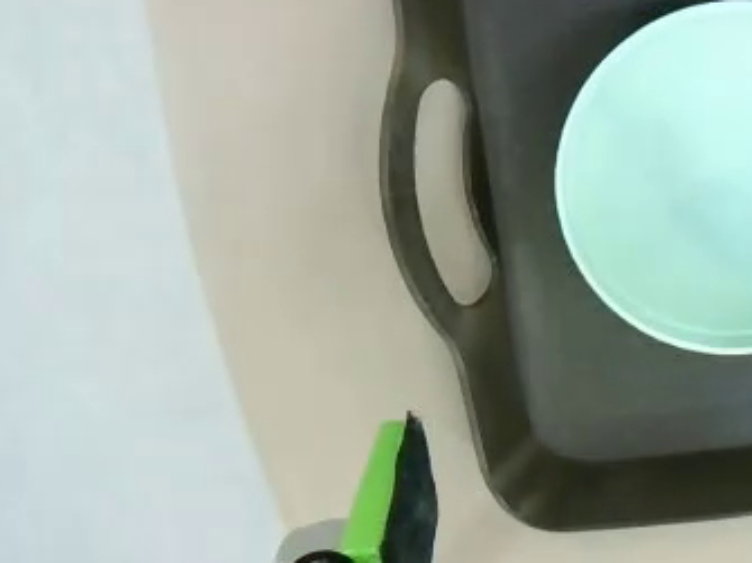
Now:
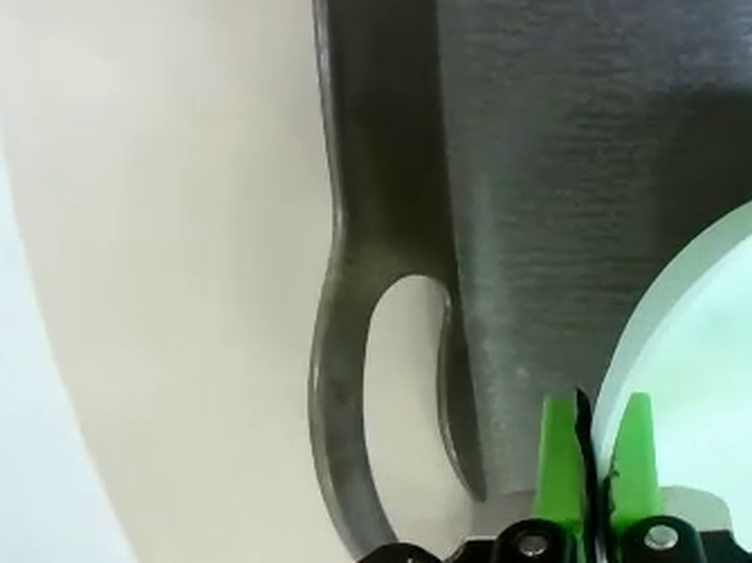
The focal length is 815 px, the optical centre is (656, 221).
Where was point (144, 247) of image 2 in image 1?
[257, 97]
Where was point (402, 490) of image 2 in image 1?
[440, 254]
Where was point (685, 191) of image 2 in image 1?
[616, 12]
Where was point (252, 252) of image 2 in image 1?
[336, 88]
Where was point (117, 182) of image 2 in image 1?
[239, 53]
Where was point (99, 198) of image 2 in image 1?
[225, 66]
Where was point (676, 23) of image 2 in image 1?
out of view
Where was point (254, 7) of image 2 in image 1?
out of view
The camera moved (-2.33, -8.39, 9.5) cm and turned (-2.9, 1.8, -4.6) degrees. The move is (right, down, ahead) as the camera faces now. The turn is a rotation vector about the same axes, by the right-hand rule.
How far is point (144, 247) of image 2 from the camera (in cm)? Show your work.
Match in image 1: (257, 97)
Lens distortion: too large to triangulate
Depth by eye ~ 19.2 cm
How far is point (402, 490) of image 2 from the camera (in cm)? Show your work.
Match in image 1: (440, 254)
Lens distortion: too large to triangulate
Depth by eye ~ 21.0 cm
